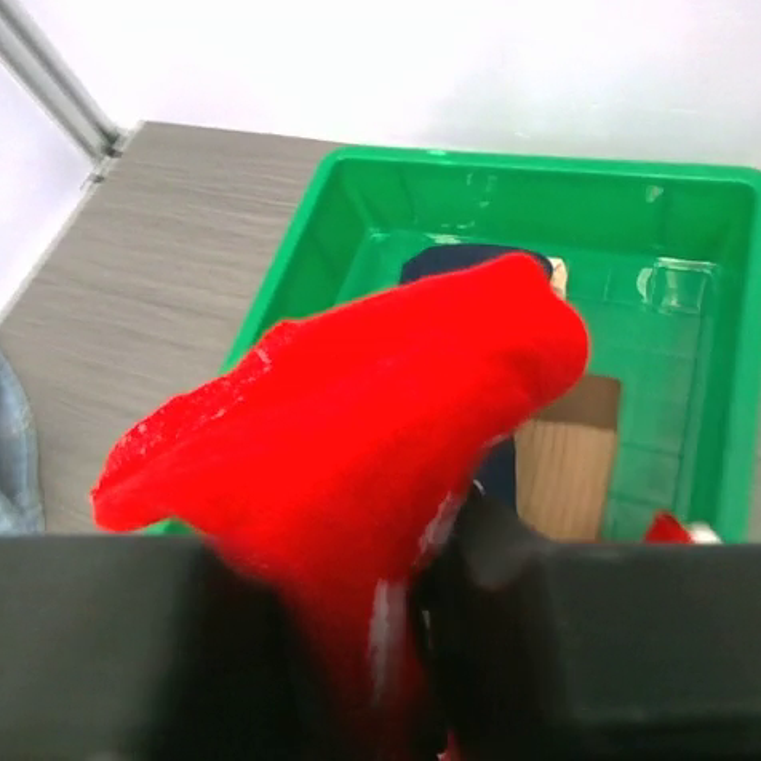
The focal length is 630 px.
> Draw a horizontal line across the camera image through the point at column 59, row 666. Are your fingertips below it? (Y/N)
N
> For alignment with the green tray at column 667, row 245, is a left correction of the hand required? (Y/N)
N
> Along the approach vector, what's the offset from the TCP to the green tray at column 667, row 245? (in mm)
approximately 196 millimeters
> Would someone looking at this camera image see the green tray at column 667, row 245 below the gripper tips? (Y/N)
N
